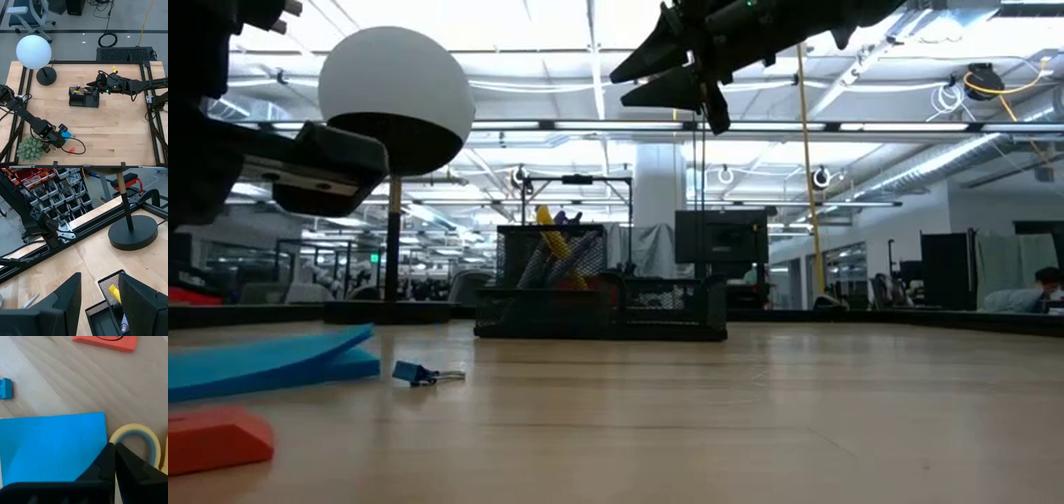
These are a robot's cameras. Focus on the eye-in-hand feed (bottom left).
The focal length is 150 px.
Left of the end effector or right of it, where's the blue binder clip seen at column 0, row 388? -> left
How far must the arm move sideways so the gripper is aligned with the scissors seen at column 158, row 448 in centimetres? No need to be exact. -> right: 3
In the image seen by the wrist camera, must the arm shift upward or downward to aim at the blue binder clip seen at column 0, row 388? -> up
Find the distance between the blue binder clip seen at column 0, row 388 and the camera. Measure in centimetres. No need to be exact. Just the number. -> 11
